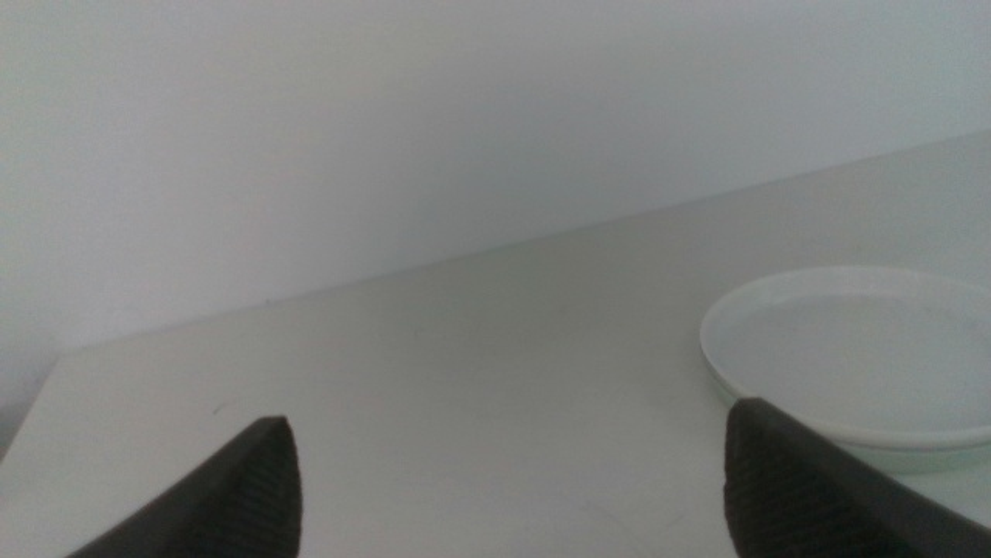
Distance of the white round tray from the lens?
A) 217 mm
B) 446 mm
B
